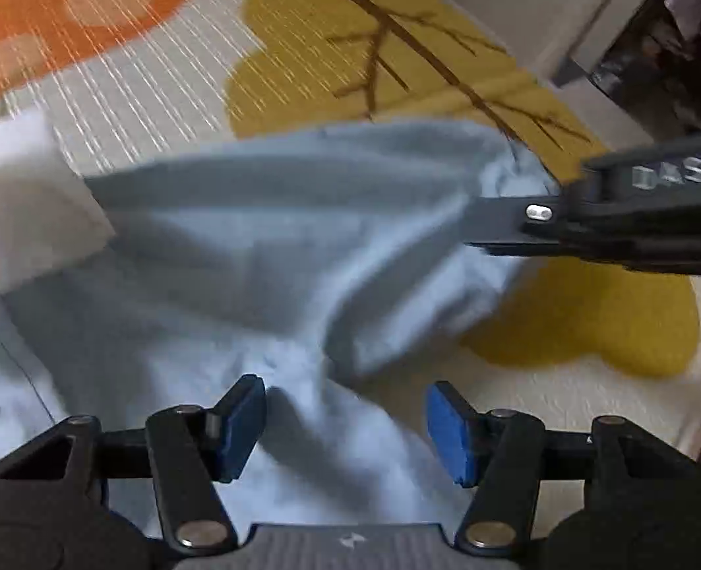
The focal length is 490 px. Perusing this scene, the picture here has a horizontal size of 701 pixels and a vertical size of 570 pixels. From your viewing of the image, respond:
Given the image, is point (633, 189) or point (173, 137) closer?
point (633, 189)

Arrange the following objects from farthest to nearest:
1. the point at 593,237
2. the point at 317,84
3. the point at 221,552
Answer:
the point at 317,84, the point at 593,237, the point at 221,552

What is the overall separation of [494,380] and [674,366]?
0.536ft

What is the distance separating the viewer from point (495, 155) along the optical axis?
278 millimetres

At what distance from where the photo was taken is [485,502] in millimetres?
66

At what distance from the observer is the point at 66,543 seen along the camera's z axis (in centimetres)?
5.0

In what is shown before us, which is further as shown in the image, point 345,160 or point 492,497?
point 345,160

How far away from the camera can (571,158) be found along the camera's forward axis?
14.30 inches

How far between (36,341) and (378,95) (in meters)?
0.263

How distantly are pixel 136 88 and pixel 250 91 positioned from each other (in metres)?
0.073

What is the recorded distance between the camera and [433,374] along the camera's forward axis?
232 millimetres

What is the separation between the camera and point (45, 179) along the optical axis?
151 mm

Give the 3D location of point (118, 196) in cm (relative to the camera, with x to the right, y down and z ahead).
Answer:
(-10.7, -4.0, 20.8)

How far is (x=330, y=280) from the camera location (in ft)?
0.713

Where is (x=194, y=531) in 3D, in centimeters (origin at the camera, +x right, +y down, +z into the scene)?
(-2.1, 3.4, 5.9)

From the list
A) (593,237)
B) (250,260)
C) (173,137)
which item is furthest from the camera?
(173,137)

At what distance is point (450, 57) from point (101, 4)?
28.9 cm

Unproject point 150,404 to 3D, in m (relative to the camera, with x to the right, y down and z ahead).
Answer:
(-0.076, 0.046, 0.173)

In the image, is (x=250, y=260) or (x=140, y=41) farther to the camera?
(x=140, y=41)

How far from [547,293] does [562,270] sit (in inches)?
1.03

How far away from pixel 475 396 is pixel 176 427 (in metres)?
0.175

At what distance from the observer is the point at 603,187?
0.139m

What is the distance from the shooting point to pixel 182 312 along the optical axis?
0.193m
